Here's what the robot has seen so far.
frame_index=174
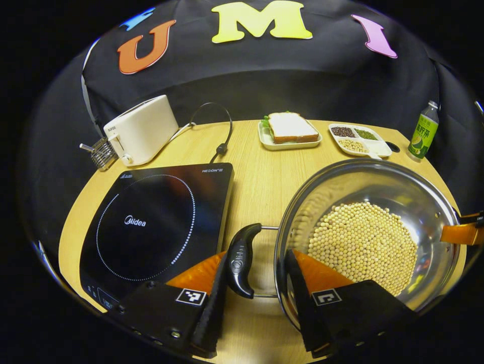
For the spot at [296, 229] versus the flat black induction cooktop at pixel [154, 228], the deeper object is the flat black induction cooktop at pixel [154, 228].
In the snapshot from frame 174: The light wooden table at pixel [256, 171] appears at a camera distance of 31.3 centimeters.
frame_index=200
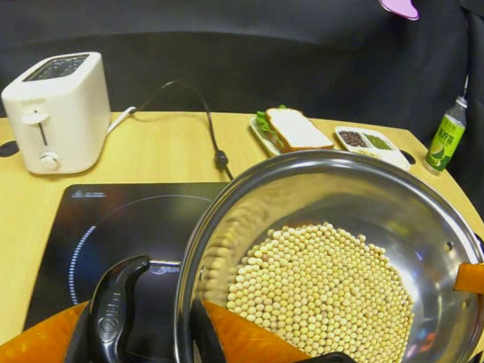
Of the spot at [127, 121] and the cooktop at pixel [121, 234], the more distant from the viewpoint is the spot at [127, 121].
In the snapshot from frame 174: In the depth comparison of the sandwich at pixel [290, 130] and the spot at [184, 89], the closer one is the sandwich at pixel [290, 130].
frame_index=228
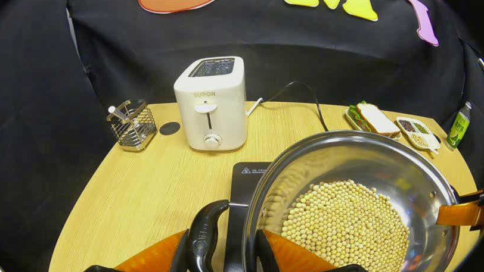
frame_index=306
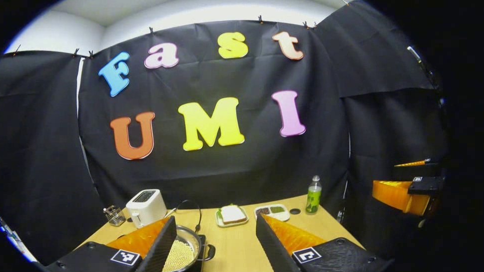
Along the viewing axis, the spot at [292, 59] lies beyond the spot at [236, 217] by 33.8 centimeters.
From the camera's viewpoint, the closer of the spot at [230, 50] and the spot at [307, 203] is the spot at [307, 203].
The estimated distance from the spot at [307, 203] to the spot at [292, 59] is 102.4 centimeters.
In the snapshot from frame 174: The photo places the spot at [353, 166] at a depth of 17.3 centimeters.
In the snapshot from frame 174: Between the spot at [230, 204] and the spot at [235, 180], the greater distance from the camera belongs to the spot at [235, 180].
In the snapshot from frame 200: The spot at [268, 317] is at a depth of 17.8 centimeters.
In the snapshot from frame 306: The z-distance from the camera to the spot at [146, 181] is 83.7 centimeters.
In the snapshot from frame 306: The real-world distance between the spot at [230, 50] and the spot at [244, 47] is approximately 10.7 centimeters.
